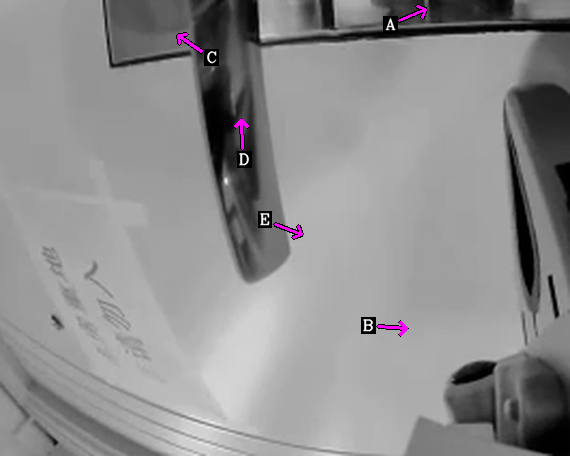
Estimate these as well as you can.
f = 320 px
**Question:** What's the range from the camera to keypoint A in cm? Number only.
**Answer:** 10.9

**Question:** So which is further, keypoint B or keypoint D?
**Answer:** keypoint B

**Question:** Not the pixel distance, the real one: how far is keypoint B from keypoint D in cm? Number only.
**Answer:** 18.3

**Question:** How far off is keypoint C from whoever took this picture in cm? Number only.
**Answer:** 16.5

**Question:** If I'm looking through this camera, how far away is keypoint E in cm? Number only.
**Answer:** 20.7

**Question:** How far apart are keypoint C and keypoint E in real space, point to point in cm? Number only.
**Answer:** 13.4

